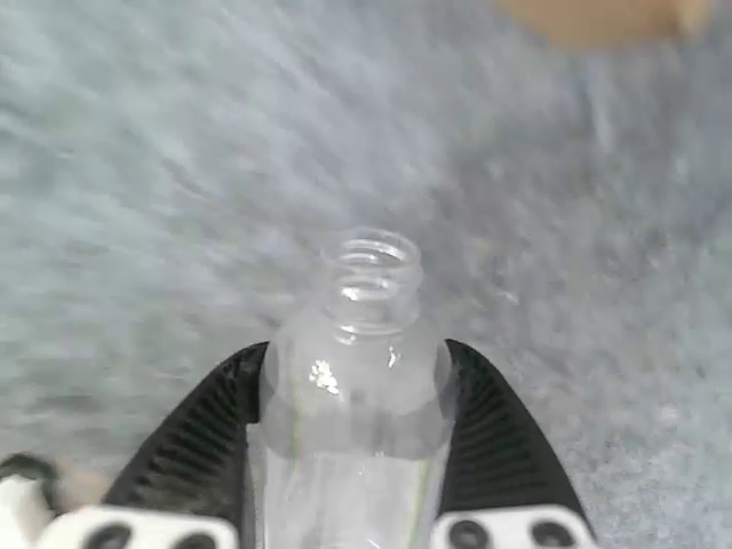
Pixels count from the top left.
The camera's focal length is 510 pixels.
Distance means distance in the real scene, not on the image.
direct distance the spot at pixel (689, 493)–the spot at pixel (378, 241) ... 6.3 inches
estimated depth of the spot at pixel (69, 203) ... 6.3 inches
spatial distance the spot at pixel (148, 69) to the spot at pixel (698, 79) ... 6.4 inches
